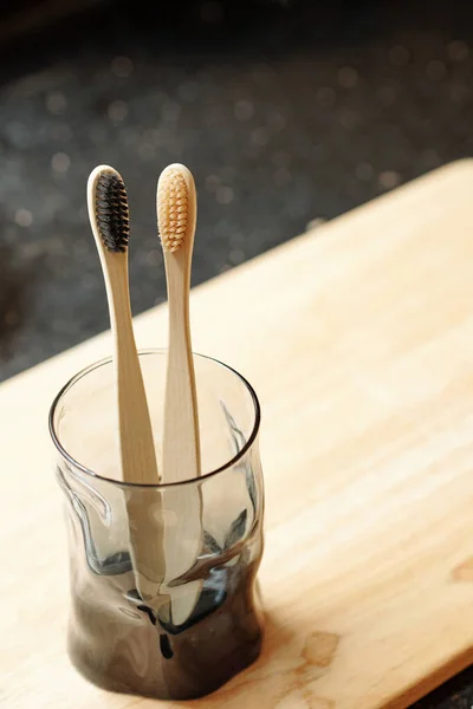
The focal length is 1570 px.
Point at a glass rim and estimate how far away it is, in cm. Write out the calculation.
Position in the image: (151, 485)
Opposite edges: (50, 425), (258, 425)
Span in pixels = 258 - 50 = 208 px
Physical span: about 7.9 cm
Distance = focal length * physical span / span in pixels = 1570 * 7.9 / 208 = 59.6 cm
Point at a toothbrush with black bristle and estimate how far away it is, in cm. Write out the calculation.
Position in the image: (127, 375)
Opposite edges: (105, 166), (151, 598)
Span in pixels = sqrt((151 - 105)^2 + (598 - 166)^2) = 434 px
Physical span: about 15.3 cm
Distance = focal length * physical span / span in pixels = 1570 * 15.3 / 434 = 55.3 cm
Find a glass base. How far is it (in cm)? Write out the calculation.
Position in the image: (161, 644)
Opposite edges: (69, 649), (260, 628)
Span in pixels = sqrt((260 - 69)^2 + (649 - 628)^2) = 192 px
Physical span: about 7.5 cm
Distance = focal length * physical span / span in pixels = 1570 * 7.5 / 192 = 61.3 cm
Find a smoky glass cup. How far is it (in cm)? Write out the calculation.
Position in the image: (161, 539)
Opposite edges: (154, 350), (168, 697)
Span in pixels = sqrt((168 - 154)^2 + (697 - 350)^2) = 347 px
Physical span: about 13.2 cm
Distance = focal length * physical span / span in pixels = 1570 * 13.2 / 347 = 59.7 cm
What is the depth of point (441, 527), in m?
0.684
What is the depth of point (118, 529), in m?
0.579
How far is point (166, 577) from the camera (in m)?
0.578
